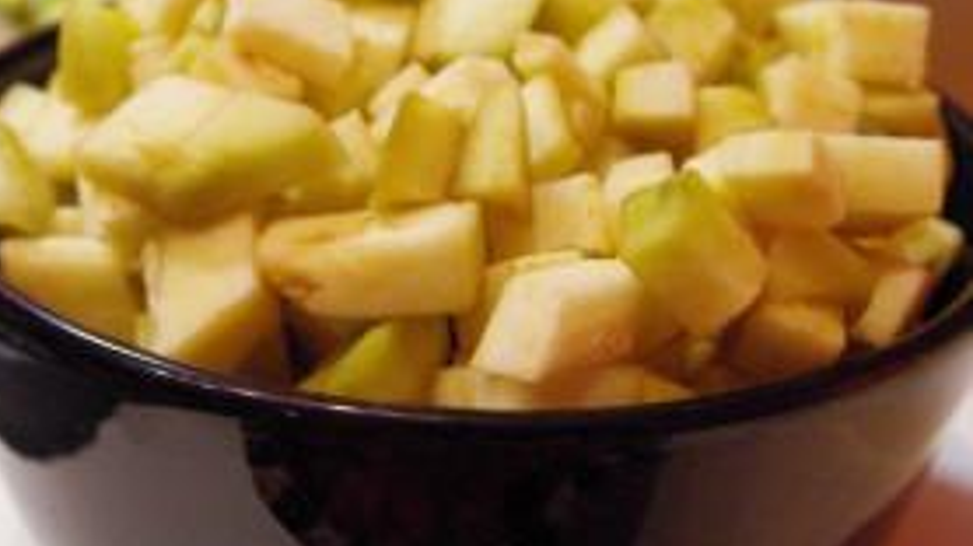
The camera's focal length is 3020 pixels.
Query: Estimate the chopped yellow fruit located at 379,260's real width, not how big it looks in the image. I need it in inches. Return JSON.
Result: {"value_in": 0.5}
Query: Please work out how wide the cube of apple located at 201,148 is. I need it in inches. Return JSON.
Result: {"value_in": 0.7}
Query: How much does the cube of apple located at 201,148 measure along its longest side? I need it in inches. Return JSON.
Result: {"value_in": 1.3}
Query: Where along the depth axis is the cube of apple located at 201,148, counting from the camera? I need it in inches. Return JSON.
Result: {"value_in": 16.5}
Query: how long is the chopped yellow fruit located at 379,260
I need it in inches. Return JSON.
Result: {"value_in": 1.2}
